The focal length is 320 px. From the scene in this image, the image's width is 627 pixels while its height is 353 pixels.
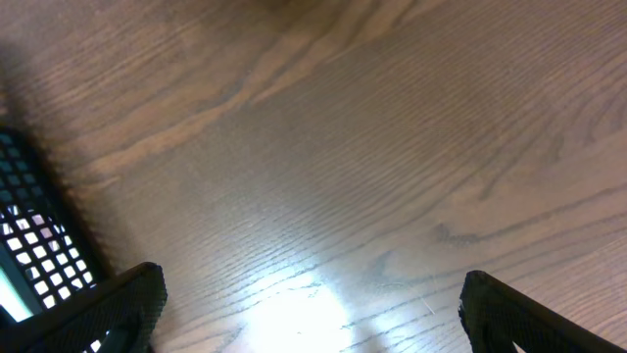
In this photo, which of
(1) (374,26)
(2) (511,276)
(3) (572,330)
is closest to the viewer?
(3) (572,330)

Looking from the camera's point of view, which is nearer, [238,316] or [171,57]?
[171,57]

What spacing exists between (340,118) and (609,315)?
12.99 inches

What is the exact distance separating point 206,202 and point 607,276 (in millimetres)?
394

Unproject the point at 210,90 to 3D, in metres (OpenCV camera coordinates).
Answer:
(-0.090, -0.075, 0.284)

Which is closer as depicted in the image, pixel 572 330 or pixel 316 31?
pixel 572 330

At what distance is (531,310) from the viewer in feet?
0.227

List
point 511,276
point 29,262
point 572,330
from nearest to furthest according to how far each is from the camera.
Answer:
point 572,330 < point 29,262 < point 511,276

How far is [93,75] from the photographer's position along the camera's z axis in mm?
281

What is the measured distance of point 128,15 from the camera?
0.906 feet

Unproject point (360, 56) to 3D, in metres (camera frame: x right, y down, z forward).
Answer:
(0.044, -0.106, 0.283)

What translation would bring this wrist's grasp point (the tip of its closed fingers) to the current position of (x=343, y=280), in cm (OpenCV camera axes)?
(3.2, 6.7, 21.0)

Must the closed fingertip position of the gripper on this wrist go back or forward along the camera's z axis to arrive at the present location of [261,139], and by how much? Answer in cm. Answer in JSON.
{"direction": "forward", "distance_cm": 19.5}

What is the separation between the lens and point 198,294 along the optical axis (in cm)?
30.4

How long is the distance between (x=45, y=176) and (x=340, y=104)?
27.4cm

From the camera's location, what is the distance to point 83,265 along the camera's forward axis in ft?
0.906

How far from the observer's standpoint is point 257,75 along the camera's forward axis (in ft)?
0.929

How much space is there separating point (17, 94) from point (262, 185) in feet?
0.764

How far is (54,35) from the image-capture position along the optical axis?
277 millimetres

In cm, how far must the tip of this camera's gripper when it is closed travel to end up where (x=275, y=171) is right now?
20.4

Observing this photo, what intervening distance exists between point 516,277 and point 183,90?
36.0 centimetres

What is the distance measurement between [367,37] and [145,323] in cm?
27.1

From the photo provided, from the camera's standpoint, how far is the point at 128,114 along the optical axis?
285 mm

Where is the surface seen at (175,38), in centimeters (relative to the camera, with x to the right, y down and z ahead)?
(-11.9, -12.0, 27.9)

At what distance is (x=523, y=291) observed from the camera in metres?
0.309

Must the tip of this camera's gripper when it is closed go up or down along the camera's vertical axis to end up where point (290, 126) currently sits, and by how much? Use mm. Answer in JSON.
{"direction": "up", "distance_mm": 79}

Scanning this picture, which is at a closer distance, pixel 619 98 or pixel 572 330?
pixel 572 330
